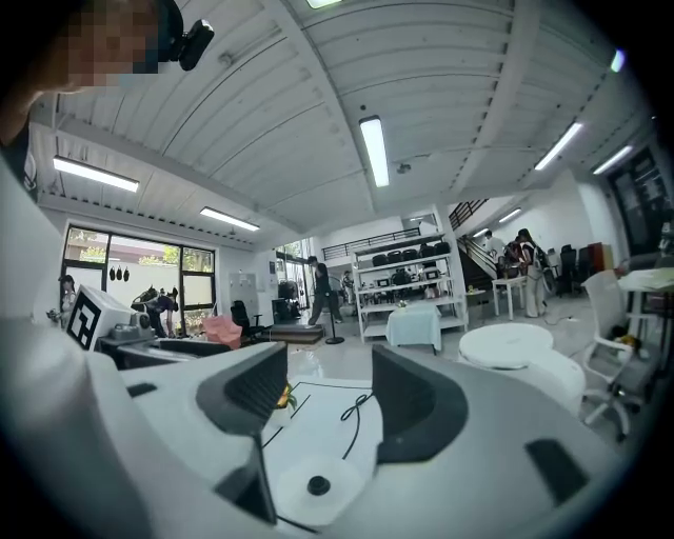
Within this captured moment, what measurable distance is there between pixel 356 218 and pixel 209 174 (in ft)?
9.842

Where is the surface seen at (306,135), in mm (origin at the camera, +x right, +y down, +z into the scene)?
(-249, -1535, 1497)

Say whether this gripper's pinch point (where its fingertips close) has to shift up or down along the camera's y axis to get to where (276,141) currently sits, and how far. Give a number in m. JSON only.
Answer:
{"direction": "up", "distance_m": 1.539}

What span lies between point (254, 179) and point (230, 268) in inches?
111.44

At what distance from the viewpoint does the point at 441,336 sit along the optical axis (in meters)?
2.329

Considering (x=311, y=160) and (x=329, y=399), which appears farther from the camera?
(x=311, y=160)

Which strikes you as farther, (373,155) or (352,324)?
(352,324)

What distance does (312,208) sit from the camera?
3.251m

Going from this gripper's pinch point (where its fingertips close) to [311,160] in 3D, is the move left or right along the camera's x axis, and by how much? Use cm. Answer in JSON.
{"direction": "left", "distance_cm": 23.2}

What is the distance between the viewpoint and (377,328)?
3161 millimetres

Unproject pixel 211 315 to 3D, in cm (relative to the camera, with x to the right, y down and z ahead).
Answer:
(-313.2, 122.6, 360.0)

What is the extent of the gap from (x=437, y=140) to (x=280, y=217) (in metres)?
3.160

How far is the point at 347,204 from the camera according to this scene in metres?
3.241

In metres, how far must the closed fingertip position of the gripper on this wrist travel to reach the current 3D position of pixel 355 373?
2.217

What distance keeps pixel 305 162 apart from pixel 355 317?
368.1 cm

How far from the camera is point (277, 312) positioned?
480.1 cm

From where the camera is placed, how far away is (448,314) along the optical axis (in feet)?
9.630

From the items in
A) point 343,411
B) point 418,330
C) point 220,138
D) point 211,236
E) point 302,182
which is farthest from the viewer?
point 211,236

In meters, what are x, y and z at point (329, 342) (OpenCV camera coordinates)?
(0.005, 1.528, 3.142)

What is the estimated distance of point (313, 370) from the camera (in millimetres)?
2105

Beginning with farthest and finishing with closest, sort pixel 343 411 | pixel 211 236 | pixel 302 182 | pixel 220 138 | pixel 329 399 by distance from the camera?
pixel 211 236 > pixel 302 182 > pixel 220 138 > pixel 329 399 > pixel 343 411

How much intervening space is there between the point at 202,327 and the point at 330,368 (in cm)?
346.4

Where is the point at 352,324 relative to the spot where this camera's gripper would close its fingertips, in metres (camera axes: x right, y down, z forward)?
(0.605, 1.369, 3.823)

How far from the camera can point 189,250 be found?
3230 millimetres

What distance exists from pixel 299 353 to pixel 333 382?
8.693 ft

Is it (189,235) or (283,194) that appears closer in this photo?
(283,194)

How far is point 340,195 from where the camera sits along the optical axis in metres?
2.860
